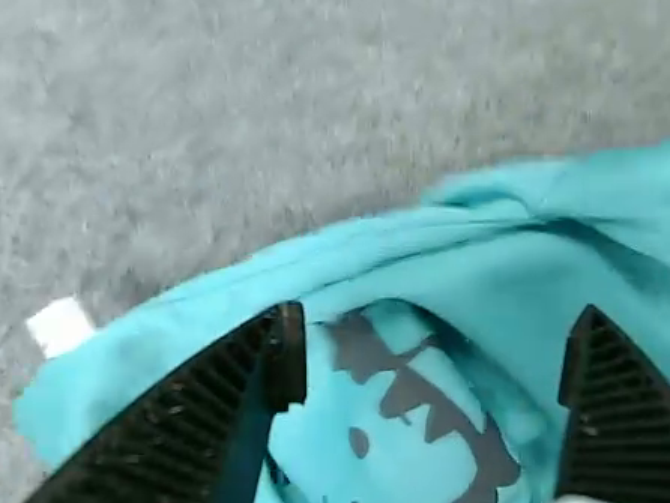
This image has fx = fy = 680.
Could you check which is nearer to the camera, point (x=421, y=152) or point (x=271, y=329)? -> point (x=271, y=329)
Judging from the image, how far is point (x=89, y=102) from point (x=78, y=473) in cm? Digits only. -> 20.3
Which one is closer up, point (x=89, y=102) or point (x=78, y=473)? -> point (x=78, y=473)
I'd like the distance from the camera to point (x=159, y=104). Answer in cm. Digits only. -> 26.3
